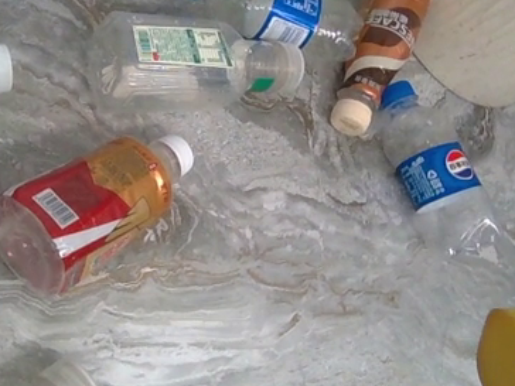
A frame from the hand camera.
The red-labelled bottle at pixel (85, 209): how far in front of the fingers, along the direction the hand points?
18.1 cm.
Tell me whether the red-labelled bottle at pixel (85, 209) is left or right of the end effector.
Left.
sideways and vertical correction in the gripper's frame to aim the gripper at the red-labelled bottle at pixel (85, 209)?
Left: 6.0 cm, then down: 9.2 cm.
